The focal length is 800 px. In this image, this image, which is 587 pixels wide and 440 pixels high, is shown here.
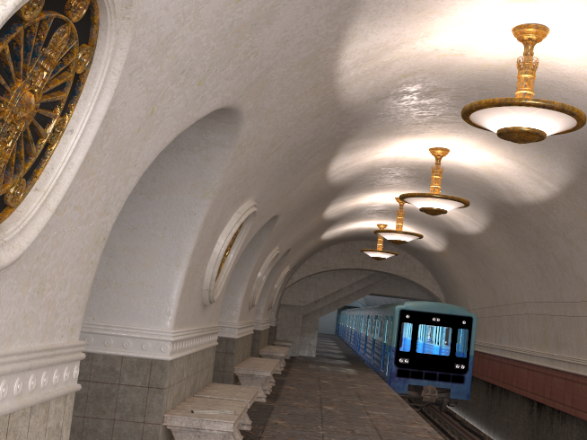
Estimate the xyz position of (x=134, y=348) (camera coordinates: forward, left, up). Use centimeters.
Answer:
(692, 136, -110)

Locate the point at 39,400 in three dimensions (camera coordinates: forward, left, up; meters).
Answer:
(3.63, 1.13, -0.81)

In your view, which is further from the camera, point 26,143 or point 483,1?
point 483,1

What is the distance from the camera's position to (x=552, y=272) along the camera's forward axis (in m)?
13.4

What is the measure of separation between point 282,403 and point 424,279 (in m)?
13.3

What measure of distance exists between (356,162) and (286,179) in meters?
2.26

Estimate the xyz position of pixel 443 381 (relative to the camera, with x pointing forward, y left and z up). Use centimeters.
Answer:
(2002, -384, -412)

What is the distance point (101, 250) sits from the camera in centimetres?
427

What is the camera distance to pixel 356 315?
1527 inches

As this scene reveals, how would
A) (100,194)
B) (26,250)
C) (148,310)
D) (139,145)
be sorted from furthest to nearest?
(148,310) → (139,145) → (100,194) → (26,250)

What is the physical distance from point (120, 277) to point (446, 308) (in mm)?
14544

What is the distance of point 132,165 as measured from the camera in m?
4.25

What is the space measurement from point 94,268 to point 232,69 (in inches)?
57.0

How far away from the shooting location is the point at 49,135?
3012 mm

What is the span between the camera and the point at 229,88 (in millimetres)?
5028

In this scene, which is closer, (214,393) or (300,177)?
(214,393)

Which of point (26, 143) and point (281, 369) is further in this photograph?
point (281, 369)

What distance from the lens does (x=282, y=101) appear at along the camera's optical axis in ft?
20.9

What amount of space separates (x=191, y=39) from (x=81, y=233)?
42.1 inches

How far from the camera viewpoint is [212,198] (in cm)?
676

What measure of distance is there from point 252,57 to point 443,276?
19.3m

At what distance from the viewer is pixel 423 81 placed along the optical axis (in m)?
7.88

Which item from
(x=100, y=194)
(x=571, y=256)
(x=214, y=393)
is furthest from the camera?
(x=571, y=256)
